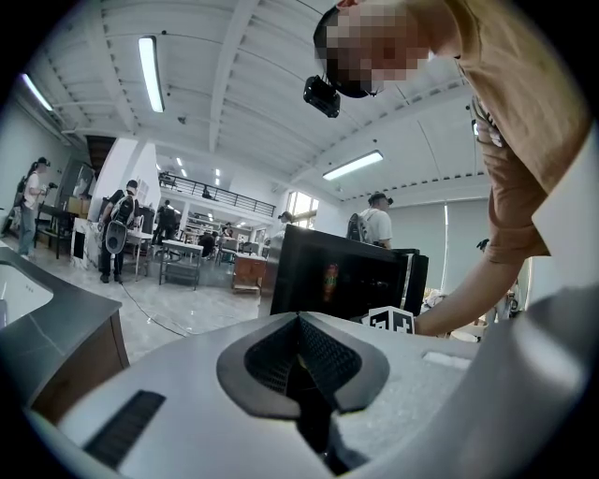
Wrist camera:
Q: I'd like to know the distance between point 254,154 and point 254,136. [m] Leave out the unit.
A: 0.57
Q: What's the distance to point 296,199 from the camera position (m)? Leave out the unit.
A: 4.83
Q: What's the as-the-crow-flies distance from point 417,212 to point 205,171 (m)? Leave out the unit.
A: 6.12
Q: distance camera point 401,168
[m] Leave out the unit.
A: 2.21
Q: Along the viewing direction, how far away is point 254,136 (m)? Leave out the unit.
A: 2.13
